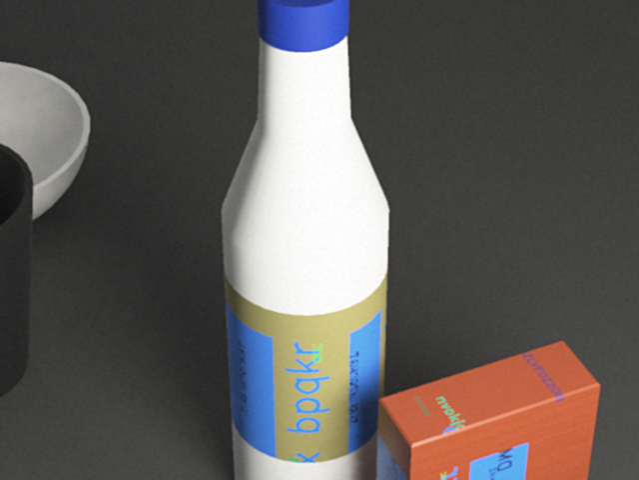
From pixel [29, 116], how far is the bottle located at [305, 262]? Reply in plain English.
In the real scene, pixel [29, 116] and the bottle located at [305, 262] are separated by 31.9 centimetres, point to point.

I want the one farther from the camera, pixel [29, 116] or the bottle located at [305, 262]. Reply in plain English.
Of pixel [29, 116] and the bottle located at [305, 262], the more remote from the camera is pixel [29, 116].

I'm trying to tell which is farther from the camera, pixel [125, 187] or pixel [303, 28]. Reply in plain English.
Between pixel [125, 187] and pixel [303, 28], the more distant from the lens is pixel [125, 187].

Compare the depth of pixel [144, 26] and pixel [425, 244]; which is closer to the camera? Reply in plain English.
Of pixel [144, 26] and pixel [425, 244], the lower depth value goes to pixel [425, 244].

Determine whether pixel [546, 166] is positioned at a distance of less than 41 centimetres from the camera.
No.

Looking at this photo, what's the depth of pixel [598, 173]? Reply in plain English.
The distance from the camera to pixel [598, 173] is 84.7 centimetres.

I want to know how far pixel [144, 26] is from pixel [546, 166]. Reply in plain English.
The direct distance between pixel [144, 26] and pixel [546, 166] works out to 25.6 centimetres.

